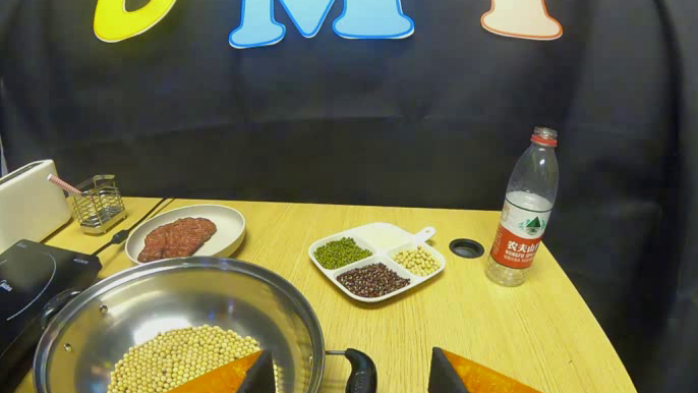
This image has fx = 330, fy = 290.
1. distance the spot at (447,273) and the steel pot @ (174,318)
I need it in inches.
14 in
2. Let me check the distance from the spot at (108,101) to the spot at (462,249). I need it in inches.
35 in
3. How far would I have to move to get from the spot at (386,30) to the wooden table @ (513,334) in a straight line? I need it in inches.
23 in
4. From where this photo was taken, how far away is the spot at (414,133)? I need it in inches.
25 in
